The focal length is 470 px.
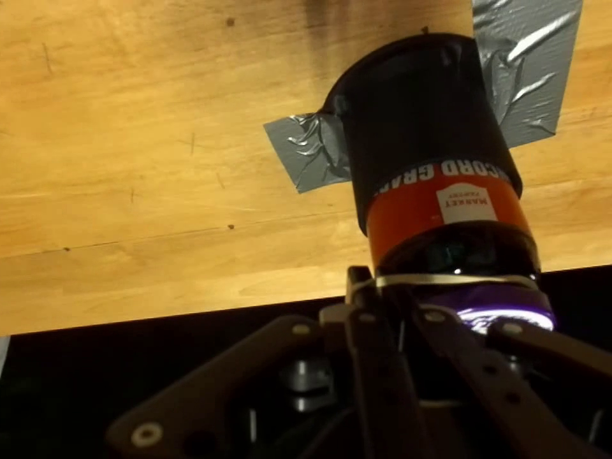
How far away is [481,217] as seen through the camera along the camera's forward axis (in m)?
0.20

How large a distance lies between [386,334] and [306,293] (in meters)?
0.36

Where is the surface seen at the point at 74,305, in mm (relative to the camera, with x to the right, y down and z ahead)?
(-227, 74, 451)

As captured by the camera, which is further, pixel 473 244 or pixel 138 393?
pixel 138 393

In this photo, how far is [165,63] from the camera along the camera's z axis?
233mm

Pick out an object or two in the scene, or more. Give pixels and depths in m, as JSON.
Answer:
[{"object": "table", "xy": [134, 152], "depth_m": 0.284}, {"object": "jar", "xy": [421, 215], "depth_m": 0.200}, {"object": "black stand", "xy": [421, 121], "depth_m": 0.223}]

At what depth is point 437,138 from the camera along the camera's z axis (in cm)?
21.7

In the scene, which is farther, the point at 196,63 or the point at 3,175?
the point at 3,175

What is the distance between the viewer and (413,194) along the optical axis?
20.6 centimetres

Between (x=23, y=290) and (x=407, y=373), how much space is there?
42.4 centimetres

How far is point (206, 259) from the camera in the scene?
15.80 inches

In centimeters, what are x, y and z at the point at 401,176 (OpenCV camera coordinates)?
(4.3, -2.4, 21.4)

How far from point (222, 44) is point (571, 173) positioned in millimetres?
259

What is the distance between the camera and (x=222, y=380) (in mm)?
99

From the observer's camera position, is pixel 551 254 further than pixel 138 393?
No

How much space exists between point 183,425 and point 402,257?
131 mm

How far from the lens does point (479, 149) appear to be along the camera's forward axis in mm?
217

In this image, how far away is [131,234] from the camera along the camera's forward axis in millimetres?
358
